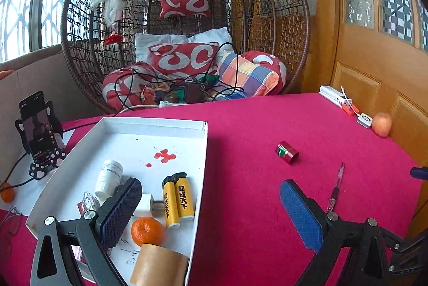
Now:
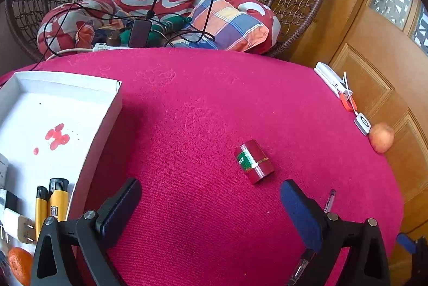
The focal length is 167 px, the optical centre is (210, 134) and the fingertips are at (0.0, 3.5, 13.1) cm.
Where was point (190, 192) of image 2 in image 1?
[257, 172]
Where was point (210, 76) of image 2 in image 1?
[249, 115]
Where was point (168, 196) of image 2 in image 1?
[246, 175]
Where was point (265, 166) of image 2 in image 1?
[293, 151]
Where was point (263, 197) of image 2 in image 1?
[296, 170]
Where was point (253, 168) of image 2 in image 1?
[286, 154]
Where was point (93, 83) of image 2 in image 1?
[186, 124]
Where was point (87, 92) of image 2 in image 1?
[180, 130]
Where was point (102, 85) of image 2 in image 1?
[193, 125]
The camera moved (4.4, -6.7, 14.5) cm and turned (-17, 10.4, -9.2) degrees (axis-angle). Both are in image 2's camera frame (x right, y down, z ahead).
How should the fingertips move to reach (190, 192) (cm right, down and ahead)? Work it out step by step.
Match in image 1: (257, 172)
Lens distortion: small
With the camera's turn undone = (257, 172) rotated by (17, -10.4, 9.2) degrees = (222, 126)
Shift in y = 126 − 192 = -66 px
Pixels from centre = 126 − 134 = -8 px
Depth = (focal length × move down − pixels from centre × move ahead) ÷ shift = (167 × (-6.7) − (-8) × 14.5) ÷ (-66) = (-1118.9 − (-116)) ÷ (-66) = -1002.9 ÷ (-66) = 15.2 cm
Right of the camera = (x − centre x) × depth ÷ focal length = (190 − 210) × 15.2 ÷ 167 = -1.8 cm
Down from the camera = (y − centre y) × depth ÷ focal length = (192 − 134) × 15.2 ÷ 167 = 5.3 cm
Offset = (right, down, depth) − fingertips = (-1.8, 5.3, 15.2) − (0.0, 3.5, 13.1) = (-1.8, 1.8, 2.1) cm
Would closing now pinch that exact spot? no
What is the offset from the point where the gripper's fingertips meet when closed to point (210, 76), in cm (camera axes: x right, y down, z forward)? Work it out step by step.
Match in image 1: (249, 115)
Lens distortion: too large to triangulate
Depth by eye ≈ 27.1 cm
Right of the camera ≈ -0.1 cm
Down from the camera ≈ -9.9 cm
Offset = (right, down, depth) − fingertips = (-0.1, -9.9, 27.1) − (0.0, 3.5, 13.1) = (-0.1, -13.4, 14.0) cm
Would closing now pinch that exact spot? no
